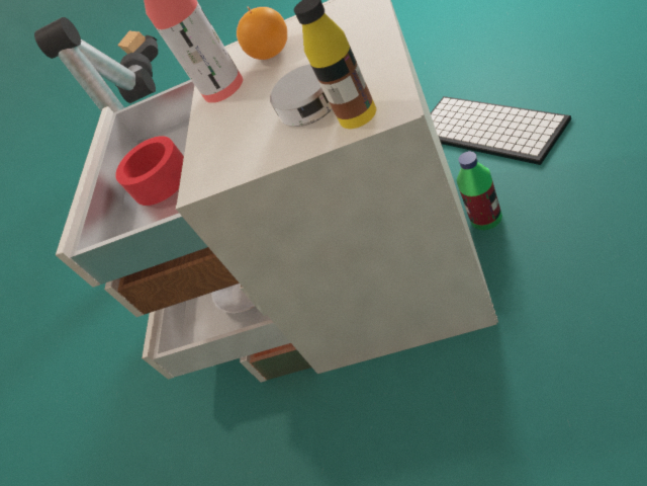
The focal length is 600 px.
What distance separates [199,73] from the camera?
83.7 centimetres

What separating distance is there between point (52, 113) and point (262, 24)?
1701 millimetres

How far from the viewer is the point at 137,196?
0.923 metres

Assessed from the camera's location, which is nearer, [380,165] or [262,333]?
[380,165]

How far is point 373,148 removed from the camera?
2.285ft

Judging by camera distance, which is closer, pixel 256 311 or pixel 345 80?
pixel 345 80

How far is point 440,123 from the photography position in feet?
4.336

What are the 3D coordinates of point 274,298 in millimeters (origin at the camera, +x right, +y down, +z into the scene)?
(-73, 82, 891)

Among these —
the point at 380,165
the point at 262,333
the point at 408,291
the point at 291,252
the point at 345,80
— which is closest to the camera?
the point at 345,80

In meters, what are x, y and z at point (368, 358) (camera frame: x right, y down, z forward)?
(0.077, 0.199, 1.032)

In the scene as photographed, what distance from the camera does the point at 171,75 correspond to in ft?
6.717

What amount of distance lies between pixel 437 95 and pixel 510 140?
27.2 cm

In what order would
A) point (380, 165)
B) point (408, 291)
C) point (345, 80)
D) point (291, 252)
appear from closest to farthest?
point (345, 80)
point (380, 165)
point (291, 252)
point (408, 291)

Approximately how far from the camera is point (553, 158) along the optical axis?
114.9 centimetres

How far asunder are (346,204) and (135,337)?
74.2 cm

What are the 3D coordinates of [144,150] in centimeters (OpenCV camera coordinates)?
(-28.8, -14.8, 96.2)

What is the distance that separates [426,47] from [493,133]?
0.429 m

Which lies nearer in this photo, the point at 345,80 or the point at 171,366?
the point at 345,80

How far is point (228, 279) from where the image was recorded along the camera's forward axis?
87.2 centimetres

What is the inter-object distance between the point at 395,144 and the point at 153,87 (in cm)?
83.0

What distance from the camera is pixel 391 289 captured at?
89.3 cm

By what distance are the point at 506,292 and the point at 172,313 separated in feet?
1.954

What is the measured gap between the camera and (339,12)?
2.939ft
